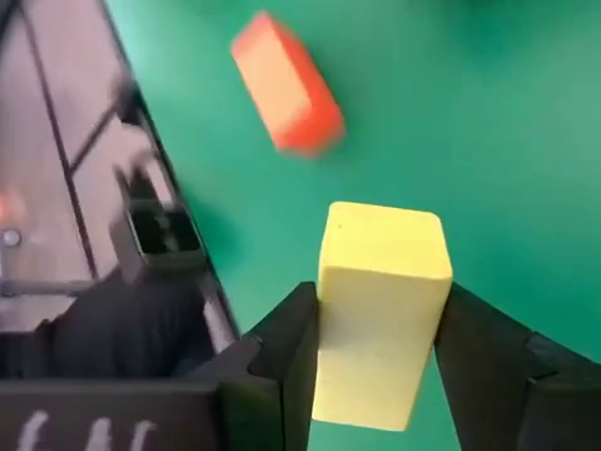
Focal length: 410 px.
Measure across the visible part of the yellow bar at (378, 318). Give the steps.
Real size ≈ 6.4 cm
Edges: (365, 428), (393, 208)
Size in the image = √((393 - 365)² + (428 - 208)²) = 222 px
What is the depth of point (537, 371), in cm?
6.1
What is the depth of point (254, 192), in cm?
24.6
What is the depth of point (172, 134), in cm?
29.4
